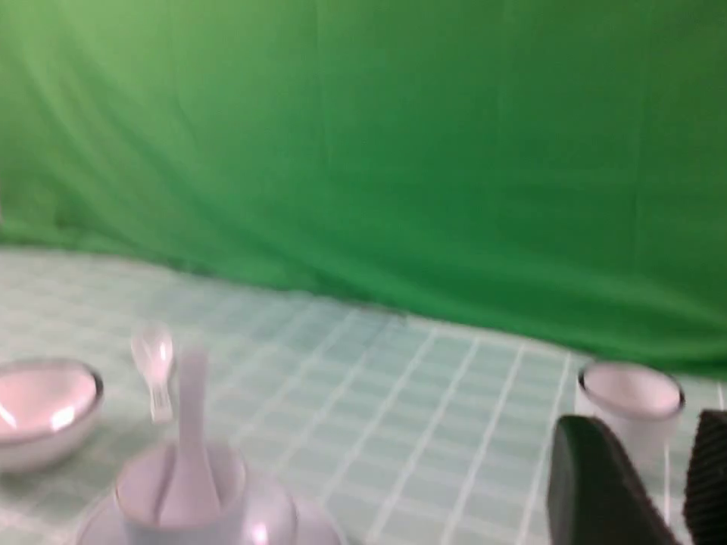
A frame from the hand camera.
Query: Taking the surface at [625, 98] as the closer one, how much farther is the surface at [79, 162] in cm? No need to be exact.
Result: 29 centimeters, approximately.
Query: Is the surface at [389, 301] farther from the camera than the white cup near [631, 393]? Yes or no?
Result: yes
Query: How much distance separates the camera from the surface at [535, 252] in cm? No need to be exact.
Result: Around 67 centimeters.
